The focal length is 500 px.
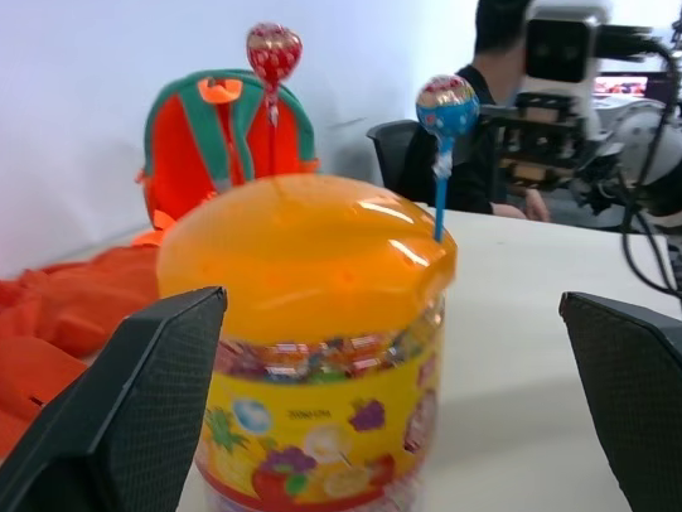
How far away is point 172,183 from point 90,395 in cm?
61.9

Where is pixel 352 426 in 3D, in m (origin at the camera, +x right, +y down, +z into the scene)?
(0.005, 0.067, 0.193)

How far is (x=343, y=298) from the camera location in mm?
173

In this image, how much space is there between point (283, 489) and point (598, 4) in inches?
11.34

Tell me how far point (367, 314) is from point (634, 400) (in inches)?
4.30

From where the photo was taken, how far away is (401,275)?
0.595ft

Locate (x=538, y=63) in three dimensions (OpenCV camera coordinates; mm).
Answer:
(114, -111, 282)

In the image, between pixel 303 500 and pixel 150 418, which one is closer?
pixel 150 418

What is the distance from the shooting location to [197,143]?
61.7cm

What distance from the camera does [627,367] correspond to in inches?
3.02

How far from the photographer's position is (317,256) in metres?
0.178

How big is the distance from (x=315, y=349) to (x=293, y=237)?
42 millimetres

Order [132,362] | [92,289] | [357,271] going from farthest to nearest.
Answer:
[92,289] → [357,271] → [132,362]

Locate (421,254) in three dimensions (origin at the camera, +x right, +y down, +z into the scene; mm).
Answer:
(31, -1, 190)

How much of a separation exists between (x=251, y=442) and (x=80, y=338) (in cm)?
32.8

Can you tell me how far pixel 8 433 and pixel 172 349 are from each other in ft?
1.165

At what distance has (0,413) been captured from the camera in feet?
1.154

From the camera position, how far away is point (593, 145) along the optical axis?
11.38 inches

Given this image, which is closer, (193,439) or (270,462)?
(193,439)

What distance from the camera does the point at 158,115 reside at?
0.596 metres

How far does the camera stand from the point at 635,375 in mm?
74

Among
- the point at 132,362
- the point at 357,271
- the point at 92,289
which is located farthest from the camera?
the point at 92,289

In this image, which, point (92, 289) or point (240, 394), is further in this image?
point (92, 289)
